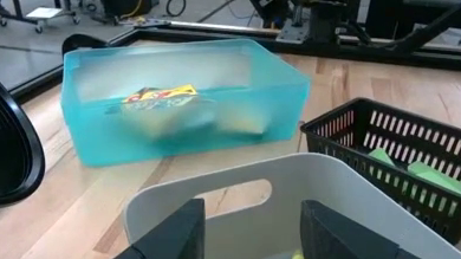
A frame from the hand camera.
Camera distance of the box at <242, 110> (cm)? roughly 43.6 centimeters
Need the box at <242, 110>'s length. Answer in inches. roughly 10.5 inches
